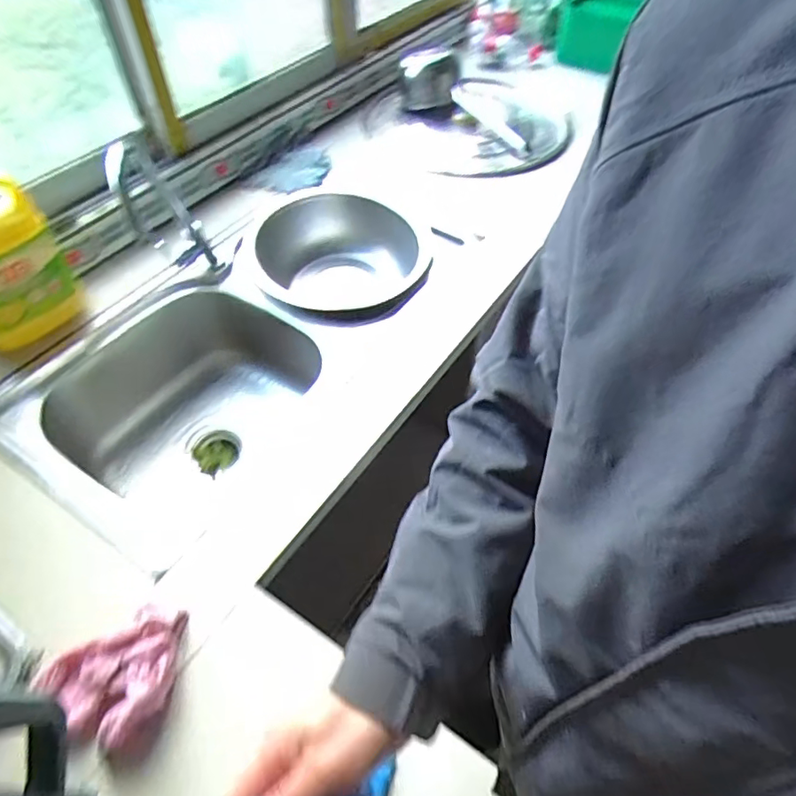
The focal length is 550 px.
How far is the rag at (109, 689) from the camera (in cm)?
53.2
